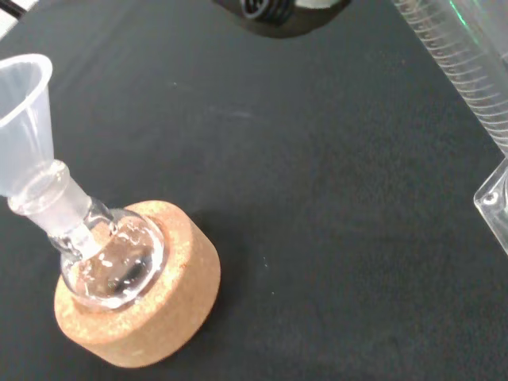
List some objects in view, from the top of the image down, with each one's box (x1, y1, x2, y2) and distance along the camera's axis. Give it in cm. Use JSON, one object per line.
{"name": "white plastic funnel", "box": [0, 54, 54, 197], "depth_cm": 17.3}
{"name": "cork ring stand", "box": [55, 201, 221, 368], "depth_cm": 21.7}

